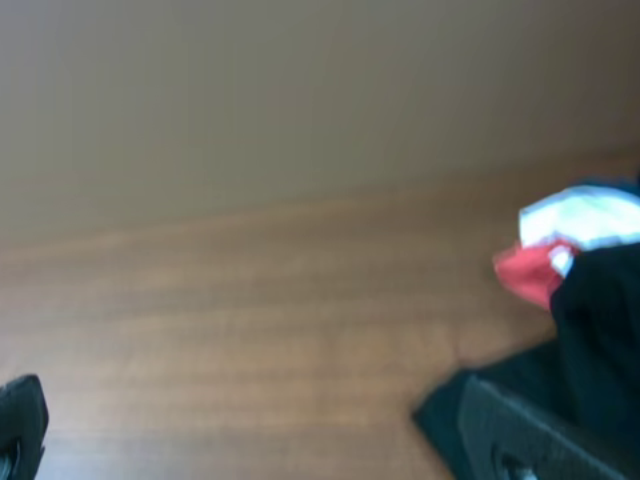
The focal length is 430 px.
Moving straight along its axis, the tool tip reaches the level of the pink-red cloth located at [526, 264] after 27.5 centimetres.
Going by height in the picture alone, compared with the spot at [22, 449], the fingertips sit higher.
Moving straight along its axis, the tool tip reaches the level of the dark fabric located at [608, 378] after 14.7 centimetres.
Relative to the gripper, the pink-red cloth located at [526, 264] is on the right.
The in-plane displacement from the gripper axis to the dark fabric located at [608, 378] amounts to 22.5 centimetres right and 12.8 centimetres down.
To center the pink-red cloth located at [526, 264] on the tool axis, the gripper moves 23.7 centimetres right and 11.2 centimetres down.
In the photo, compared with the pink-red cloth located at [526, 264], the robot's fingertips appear lower.
